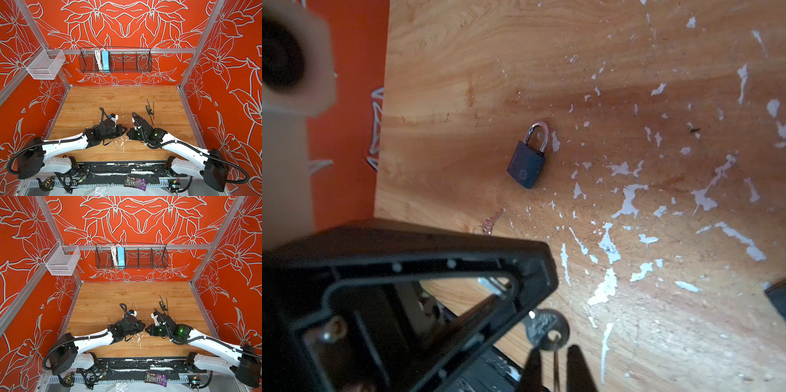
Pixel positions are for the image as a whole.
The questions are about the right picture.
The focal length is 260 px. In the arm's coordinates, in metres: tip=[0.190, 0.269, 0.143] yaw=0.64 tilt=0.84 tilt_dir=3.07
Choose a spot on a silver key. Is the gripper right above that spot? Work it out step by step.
Silver key: pixel (549, 328)
Spot straight below the gripper: (664, 288)
Error right in the picture ≈ 0.002 m
Error up in the picture ≈ 0.012 m (as if seen from straight overhead; perspective puts the point's pixel below the landing spot)
Picture right, in the arm's axes = (cos(yaw), sin(yaw)) = (cos(0.64), sin(0.64)) = (0.802, 0.597)
Picture up, in the arm's axes = (-sin(yaw), cos(yaw)) = (-0.597, 0.802)
Move = error right × picture right + error up × picture up = 0.002 × (0.802, 0.597) + 0.012 × (-0.597, 0.802) = (-0.006, 0.011) m
Target = tip + move = (0.190, 0.269) + (-0.006, 0.011) = (0.184, 0.280) m
Distance to move = √((-0.006)² + 0.011²) = 0.013 m
Lined up (within 0.02 m)? 0.013 < 0.02, so yes
